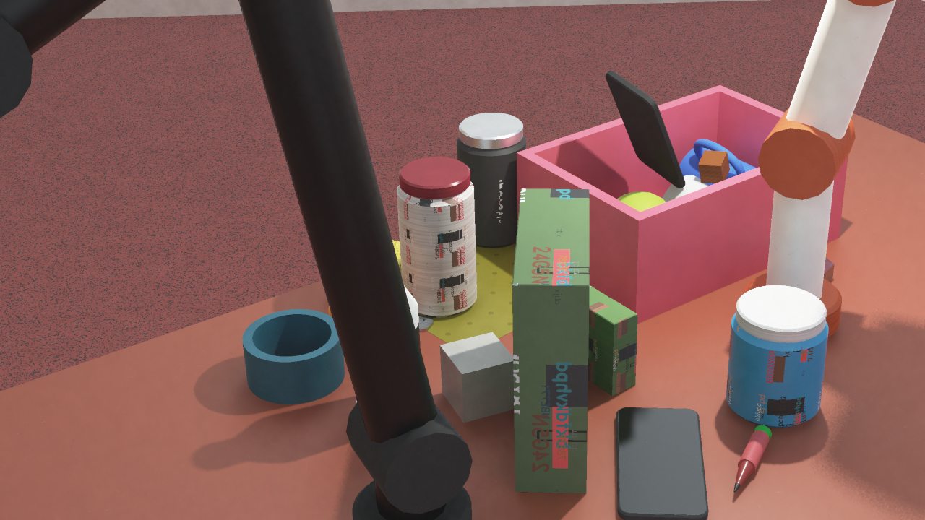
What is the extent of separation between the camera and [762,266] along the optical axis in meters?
1.556

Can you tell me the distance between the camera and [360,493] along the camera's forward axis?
1.193 meters

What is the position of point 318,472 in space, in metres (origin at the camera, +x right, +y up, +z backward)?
(-0.127, -0.188, -1.274)

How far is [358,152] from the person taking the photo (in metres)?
0.985

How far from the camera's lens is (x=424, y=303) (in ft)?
4.866

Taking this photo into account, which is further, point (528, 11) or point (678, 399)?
point (528, 11)

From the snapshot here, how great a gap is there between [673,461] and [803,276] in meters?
0.267

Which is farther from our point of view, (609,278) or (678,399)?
(609,278)

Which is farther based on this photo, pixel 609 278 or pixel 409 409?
pixel 609 278

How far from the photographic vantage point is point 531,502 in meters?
1.230

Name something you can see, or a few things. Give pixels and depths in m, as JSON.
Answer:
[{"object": "phone", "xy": [645, 128], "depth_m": 1.523}, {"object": "box", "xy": [551, 340], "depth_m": 1.163}]

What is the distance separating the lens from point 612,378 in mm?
1352

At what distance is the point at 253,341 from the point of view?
1388 mm

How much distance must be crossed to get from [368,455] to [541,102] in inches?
100.09

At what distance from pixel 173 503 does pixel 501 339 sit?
38.2 cm

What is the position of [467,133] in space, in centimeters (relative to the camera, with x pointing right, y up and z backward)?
(0.5, 13.7, -156.4)

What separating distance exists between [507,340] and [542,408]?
0.261 metres

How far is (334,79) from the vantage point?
95.0 centimetres
